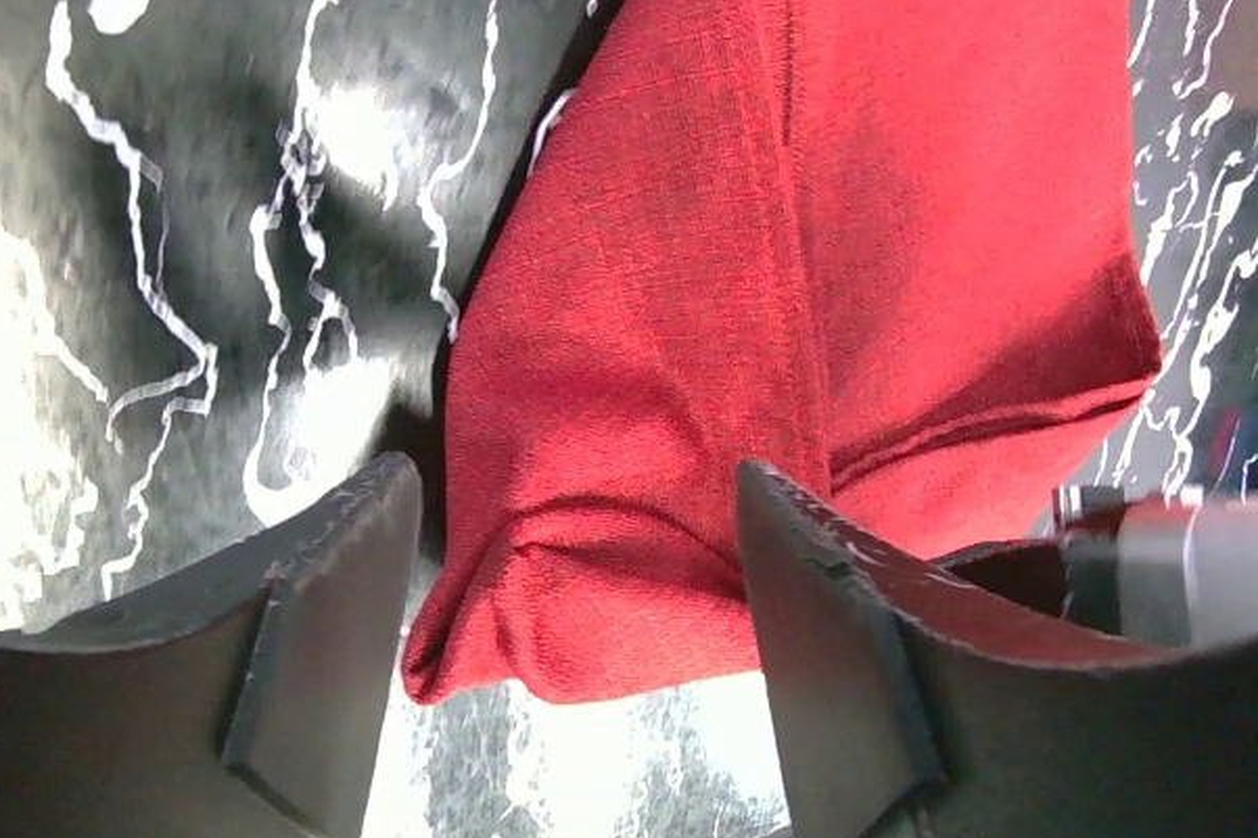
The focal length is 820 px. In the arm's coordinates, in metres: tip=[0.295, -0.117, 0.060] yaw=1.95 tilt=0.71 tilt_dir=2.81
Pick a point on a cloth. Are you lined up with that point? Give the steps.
Cloth: at (820, 233)
Going straight down, the gripper lands at: (494, 400)
Error right in the image ~ 0.099 m
Error up in the image ~ 0.028 m
Image right, in the arm's axes = (cos(yaw), sin(yaw)) = (cos(1.95), sin(1.95)) = (-0.370, 0.929)
Image up, in the arm's axes = (-sin(yaw), cos(yaw)) = (-0.929, -0.370)
Move = error right * image right + error up * image up = 0.099 * (-0.370, 0.929) + 0.028 * (-0.929, -0.370) = (-0.063, 0.082) m
New position = tip + move = (0.295, -0.117) + (-0.063, 0.082) = (0.232, -0.035) m
Length of the move = sqrt((-0.063)**2 + 0.082**2) = 0.103 m
Lined up (within 0.02 m)? 0.103 >= 0.02, so no
